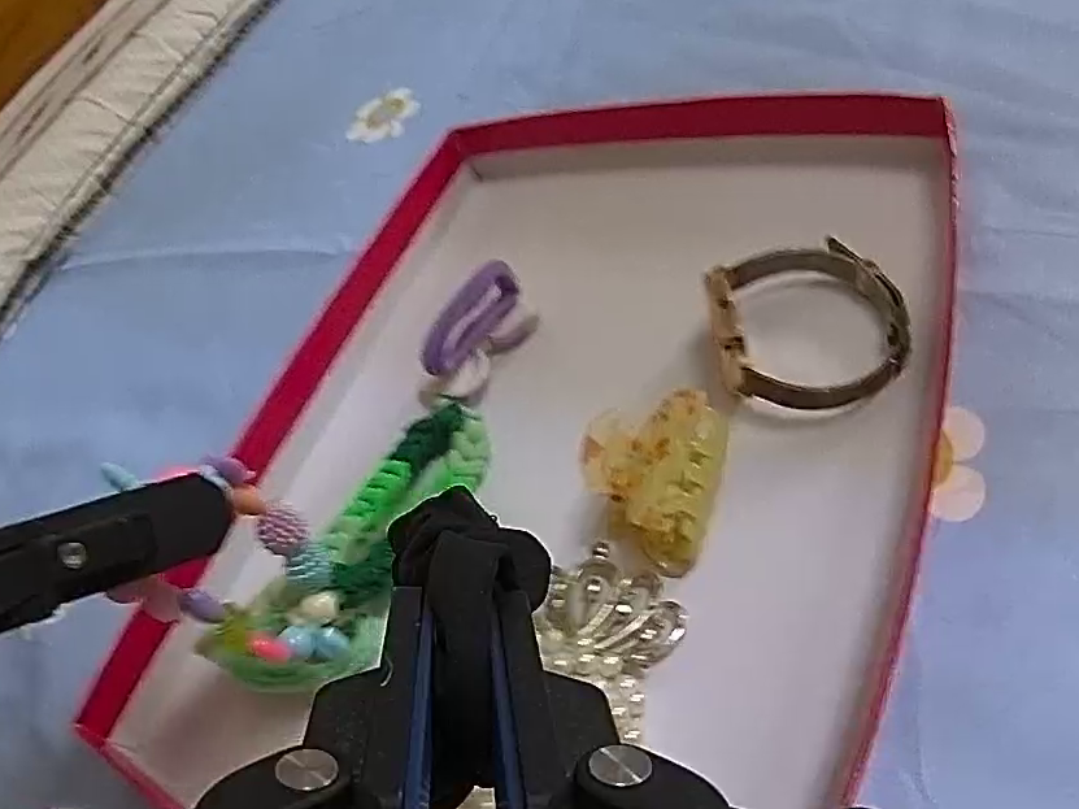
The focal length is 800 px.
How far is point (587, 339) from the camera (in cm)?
26.5
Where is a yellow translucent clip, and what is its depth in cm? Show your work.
Position in the image: (660, 473)
Endpoints: (582, 461), (718, 489)
Size in pixels = sqrt((718 - 582)^2 + (489 - 461)^2) = 139 px
Real size: about 3.6 cm
Distance = focal length * real size / size in pixels = 800 * 3.6 / 139 = 20.7 cm
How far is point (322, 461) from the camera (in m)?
0.29
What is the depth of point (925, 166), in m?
0.23
